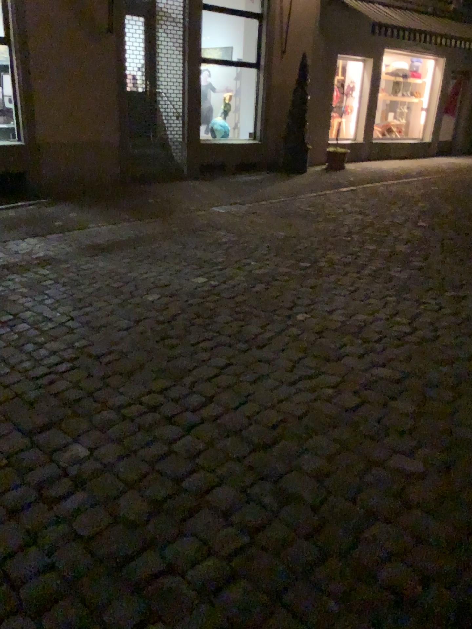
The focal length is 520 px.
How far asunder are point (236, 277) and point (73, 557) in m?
3.08

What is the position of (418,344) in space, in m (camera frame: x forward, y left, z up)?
(3.10, -1.09, -0.22)

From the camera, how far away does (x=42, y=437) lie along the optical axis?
2.34 metres

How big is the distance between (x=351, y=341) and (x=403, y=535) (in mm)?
1564

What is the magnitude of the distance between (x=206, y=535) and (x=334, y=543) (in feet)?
1.39

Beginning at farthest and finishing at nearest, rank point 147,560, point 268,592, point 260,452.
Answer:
point 260,452, point 147,560, point 268,592

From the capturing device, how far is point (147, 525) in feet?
5.91

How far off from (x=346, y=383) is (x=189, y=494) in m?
1.10

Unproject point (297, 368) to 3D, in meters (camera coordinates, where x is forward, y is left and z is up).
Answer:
(2.86, -0.34, -0.34)

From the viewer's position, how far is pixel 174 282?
14.6ft

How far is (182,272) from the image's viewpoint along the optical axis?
471 centimetres

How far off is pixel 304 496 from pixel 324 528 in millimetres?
157

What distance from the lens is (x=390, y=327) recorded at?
11.0ft

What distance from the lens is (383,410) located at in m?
2.43

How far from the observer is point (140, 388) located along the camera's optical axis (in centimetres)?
271

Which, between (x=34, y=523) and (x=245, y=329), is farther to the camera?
(x=245, y=329)

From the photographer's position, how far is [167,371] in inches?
114

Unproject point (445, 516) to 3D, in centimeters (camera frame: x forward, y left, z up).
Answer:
(179, -72, -72)

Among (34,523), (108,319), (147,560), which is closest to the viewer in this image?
(147,560)

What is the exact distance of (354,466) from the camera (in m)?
2.05

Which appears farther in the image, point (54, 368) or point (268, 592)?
point (54, 368)

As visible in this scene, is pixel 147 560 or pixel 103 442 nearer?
pixel 147 560

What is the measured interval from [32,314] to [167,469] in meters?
2.26
